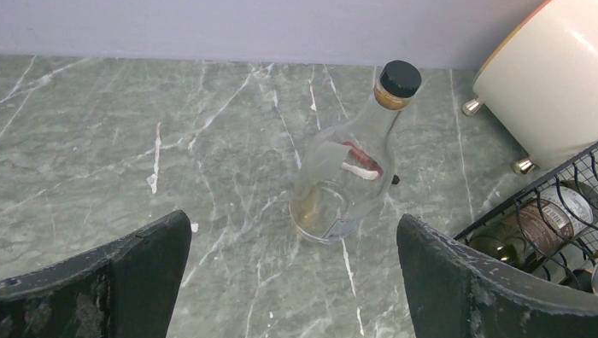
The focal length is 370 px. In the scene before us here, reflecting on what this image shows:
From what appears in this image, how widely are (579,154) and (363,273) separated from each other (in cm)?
30.0

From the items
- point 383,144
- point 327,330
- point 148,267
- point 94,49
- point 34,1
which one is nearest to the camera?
point 148,267

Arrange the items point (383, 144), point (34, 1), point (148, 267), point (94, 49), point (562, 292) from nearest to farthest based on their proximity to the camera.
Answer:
1. point (562, 292)
2. point (148, 267)
3. point (383, 144)
4. point (34, 1)
5. point (94, 49)

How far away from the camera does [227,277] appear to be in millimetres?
414

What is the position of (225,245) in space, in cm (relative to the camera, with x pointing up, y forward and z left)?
(-9.0, 43.3, 8.5)

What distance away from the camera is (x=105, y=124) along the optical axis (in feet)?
1.584

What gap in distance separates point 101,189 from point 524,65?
0.550 metres

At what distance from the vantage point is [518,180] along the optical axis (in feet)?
1.853

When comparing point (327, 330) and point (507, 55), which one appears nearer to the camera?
point (327, 330)

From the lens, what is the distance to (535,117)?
487mm

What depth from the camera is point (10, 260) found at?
38.4 cm

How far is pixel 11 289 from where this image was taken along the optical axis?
7.0cm

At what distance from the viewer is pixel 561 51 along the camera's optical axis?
0.432 meters

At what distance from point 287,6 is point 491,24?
13.43 inches

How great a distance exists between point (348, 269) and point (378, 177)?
5.97 inches

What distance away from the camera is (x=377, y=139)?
12.35 inches

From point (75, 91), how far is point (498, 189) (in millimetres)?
619

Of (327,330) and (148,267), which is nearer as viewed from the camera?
(148,267)

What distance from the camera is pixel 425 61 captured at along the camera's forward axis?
0.648 meters

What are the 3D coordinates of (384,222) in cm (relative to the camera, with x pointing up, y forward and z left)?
(-7.1, 48.6, -11.3)

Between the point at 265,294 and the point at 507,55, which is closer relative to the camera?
the point at 265,294

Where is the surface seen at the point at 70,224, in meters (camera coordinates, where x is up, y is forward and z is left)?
(-0.062, 0.413, 0.255)

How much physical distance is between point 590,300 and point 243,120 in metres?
0.489
